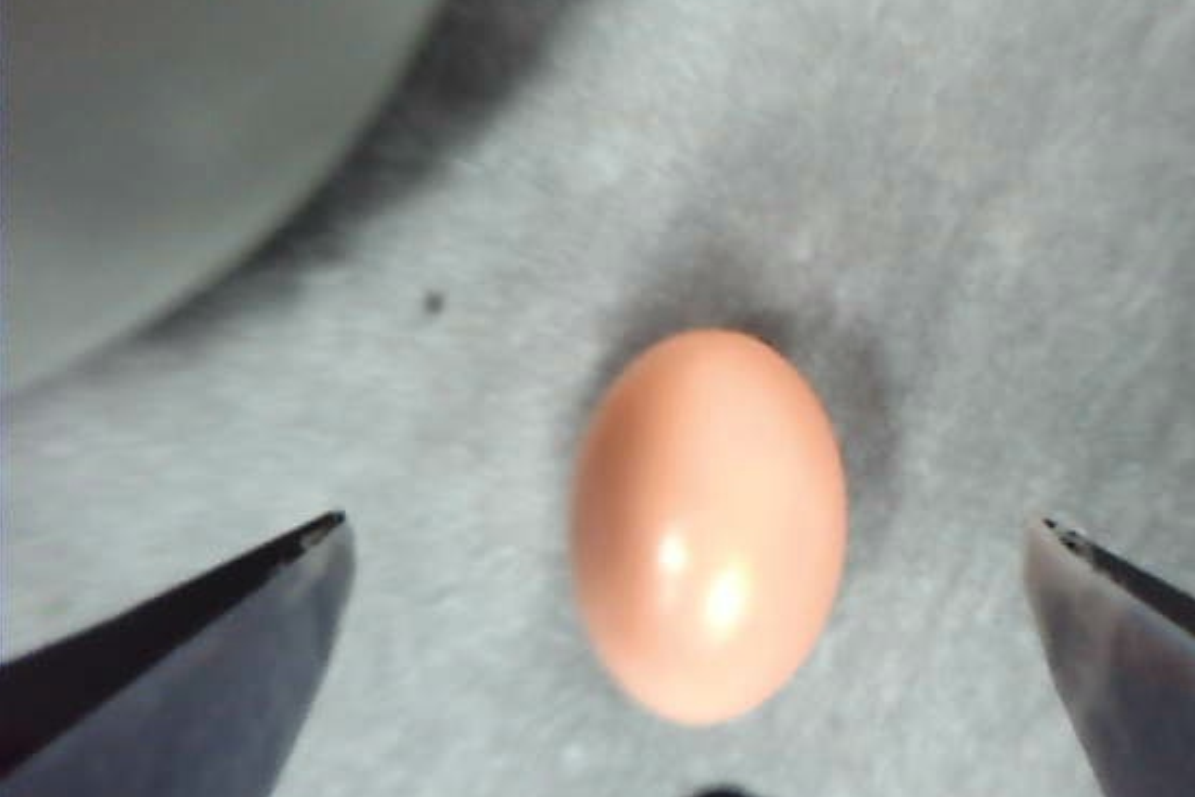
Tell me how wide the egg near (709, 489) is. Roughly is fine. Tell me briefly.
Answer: Maybe 4 centimeters.
